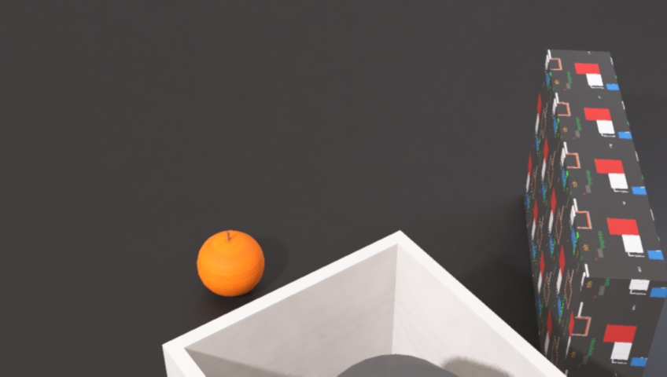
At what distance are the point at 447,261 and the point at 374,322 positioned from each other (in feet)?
0.697

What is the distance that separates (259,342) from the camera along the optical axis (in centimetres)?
69.7

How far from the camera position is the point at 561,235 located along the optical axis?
796mm

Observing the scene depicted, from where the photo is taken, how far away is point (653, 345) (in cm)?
87.9

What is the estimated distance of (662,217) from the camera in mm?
1016

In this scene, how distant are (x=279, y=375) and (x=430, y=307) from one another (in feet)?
0.403

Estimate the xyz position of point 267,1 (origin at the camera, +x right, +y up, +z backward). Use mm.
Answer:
(-93, 261, -1375)

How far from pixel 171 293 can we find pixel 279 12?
549 mm

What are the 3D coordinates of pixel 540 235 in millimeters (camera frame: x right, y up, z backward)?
(191, -43, -907)

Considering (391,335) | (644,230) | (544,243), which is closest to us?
(644,230)

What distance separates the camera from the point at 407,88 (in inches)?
47.41

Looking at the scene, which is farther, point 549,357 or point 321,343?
point 549,357

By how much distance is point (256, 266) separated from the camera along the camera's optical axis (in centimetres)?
90.3

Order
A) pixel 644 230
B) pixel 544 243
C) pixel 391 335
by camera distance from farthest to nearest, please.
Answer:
pixel 544 243 > pixel 391 335 > pixel 644 230

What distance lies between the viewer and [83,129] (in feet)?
3.730

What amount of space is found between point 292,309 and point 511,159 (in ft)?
1.540

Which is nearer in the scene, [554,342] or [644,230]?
[644,230]

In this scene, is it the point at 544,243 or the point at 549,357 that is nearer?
the point at 549,357

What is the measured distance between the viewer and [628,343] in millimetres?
731

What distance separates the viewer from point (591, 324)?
722mm

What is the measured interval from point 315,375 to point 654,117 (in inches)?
23.60

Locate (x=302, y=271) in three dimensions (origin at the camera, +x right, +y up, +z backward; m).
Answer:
(-0.030, -0.080, -0.954)

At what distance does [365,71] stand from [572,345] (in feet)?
1.904
